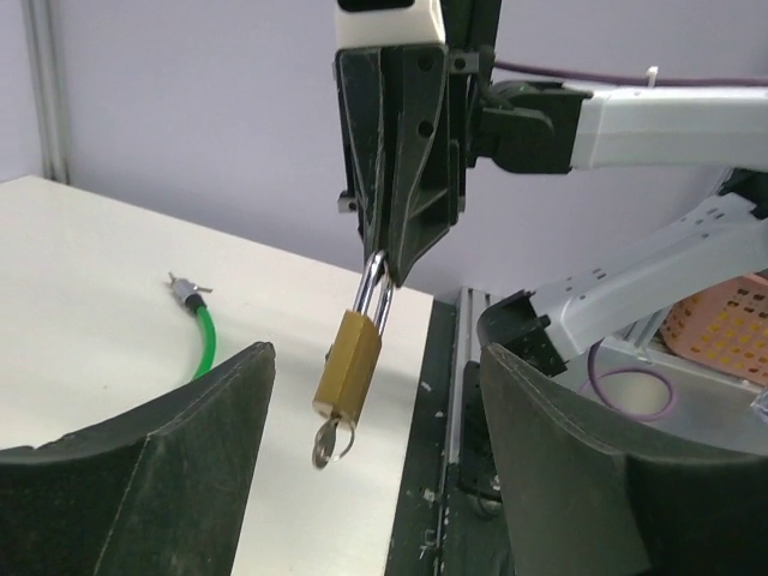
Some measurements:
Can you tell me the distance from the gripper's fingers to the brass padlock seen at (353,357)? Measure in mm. The gap is 38 millimeters.
